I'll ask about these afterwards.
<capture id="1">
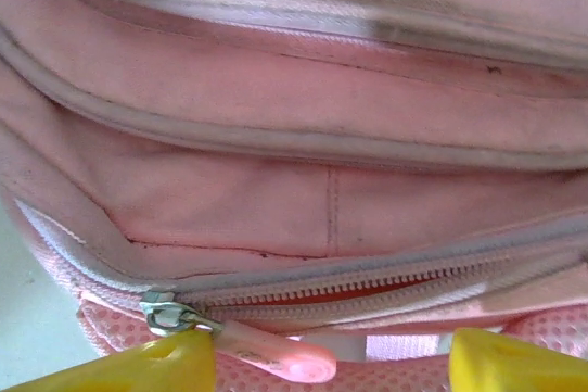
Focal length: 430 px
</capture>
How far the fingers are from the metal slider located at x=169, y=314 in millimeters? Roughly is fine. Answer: 39
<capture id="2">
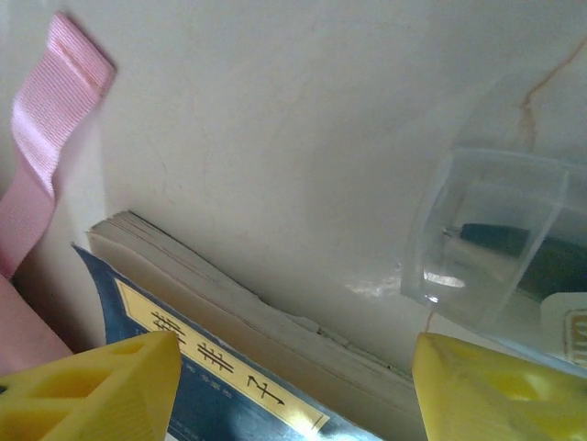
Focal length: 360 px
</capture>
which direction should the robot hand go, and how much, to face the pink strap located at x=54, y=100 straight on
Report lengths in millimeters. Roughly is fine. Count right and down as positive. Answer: [-89, -53]
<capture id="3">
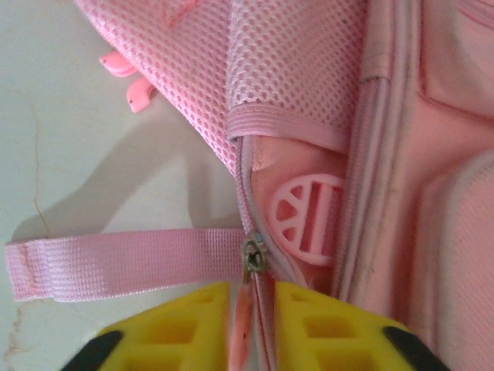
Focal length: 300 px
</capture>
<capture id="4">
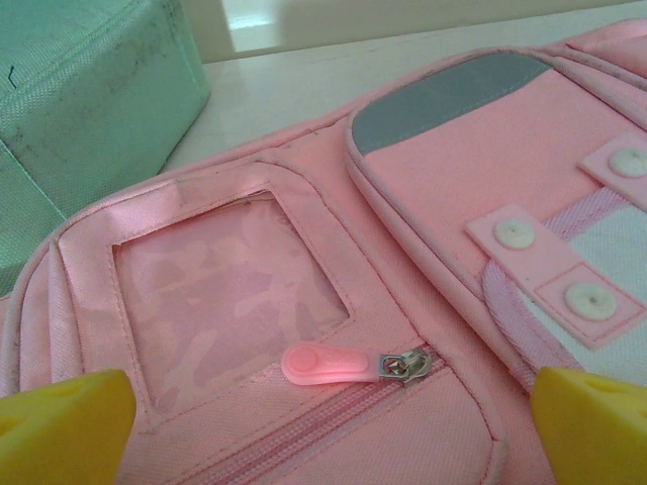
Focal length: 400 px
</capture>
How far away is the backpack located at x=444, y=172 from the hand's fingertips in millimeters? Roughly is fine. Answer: 112
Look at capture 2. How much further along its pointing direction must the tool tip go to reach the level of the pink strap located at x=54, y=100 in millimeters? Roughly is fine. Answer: 66
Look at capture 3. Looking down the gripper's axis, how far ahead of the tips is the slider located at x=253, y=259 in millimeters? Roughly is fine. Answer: 15
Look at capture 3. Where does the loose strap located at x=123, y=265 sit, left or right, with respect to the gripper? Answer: left
